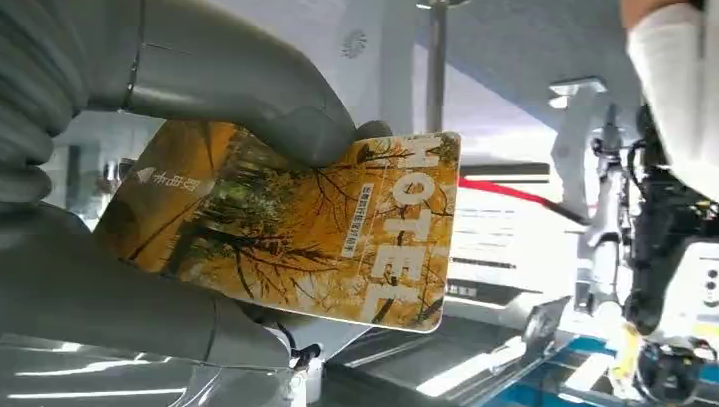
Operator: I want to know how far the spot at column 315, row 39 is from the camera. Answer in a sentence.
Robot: From where the picture was taken, the spot at column 315, row 39 is about 2517 millimeters away.
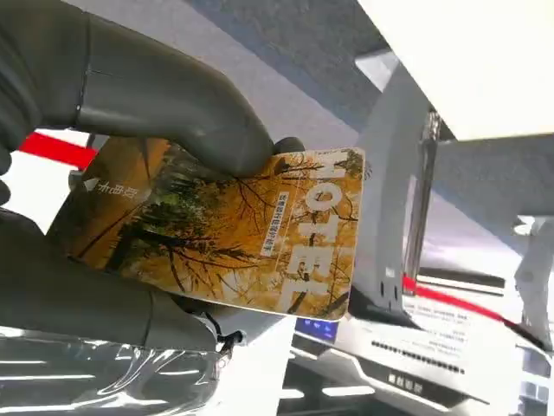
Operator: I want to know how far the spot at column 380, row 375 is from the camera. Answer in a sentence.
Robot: From where the picture was taken, the spot at column 380, row 375 is about 6862 millimeters away.
